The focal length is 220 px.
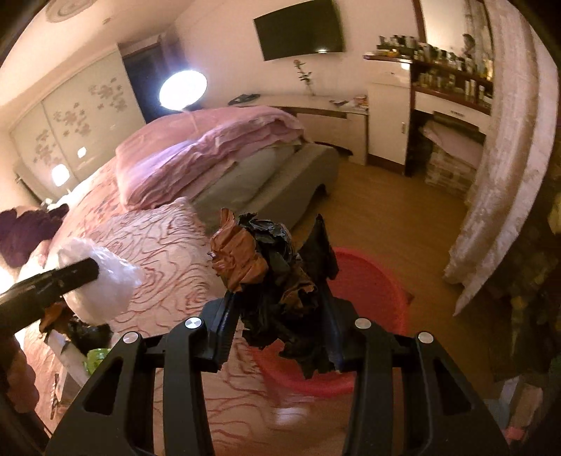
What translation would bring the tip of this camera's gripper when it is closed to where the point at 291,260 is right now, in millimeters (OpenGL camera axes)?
(5, 23, 30)

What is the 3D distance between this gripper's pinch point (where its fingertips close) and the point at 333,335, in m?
0.059

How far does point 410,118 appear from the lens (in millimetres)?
963

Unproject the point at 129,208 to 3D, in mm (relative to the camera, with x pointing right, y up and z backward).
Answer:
(-524, 80, -627)

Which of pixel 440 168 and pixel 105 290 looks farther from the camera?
pixel 440 168

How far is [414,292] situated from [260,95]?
2.448 meters

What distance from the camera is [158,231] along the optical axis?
13.91 inches

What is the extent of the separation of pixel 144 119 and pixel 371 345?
396.6 centimetres

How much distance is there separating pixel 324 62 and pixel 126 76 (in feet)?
9.963

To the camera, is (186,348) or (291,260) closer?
(186,348)

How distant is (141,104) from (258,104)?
2.321 m

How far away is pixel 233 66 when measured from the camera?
2132 mm

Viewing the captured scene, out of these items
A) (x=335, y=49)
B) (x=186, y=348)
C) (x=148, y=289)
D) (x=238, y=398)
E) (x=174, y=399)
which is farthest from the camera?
(x=335, y=49)

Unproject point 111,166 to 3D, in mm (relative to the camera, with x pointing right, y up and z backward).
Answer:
(-1523, 590, -1472)

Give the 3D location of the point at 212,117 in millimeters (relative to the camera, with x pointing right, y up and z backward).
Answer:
(-385, 665, -1099)

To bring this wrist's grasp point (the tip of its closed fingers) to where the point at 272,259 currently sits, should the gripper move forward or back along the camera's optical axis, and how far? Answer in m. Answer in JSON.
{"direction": "back", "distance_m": 0.031}

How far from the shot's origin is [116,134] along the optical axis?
97.23 inches

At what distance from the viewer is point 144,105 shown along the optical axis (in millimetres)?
2592

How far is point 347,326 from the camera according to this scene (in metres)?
0.076

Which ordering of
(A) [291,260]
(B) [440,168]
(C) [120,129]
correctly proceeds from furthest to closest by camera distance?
(C) [120,129] > (B) [440,168] > (A) [291,260]

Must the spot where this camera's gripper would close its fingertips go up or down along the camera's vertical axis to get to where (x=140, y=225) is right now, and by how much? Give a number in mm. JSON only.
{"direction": "up", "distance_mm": 48}

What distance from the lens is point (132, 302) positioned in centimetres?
24.9

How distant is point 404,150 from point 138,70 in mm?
3836

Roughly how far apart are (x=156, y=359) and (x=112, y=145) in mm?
3860

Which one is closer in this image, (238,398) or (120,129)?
(238,398)

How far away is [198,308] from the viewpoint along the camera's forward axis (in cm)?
23.1

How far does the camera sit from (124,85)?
2152mm
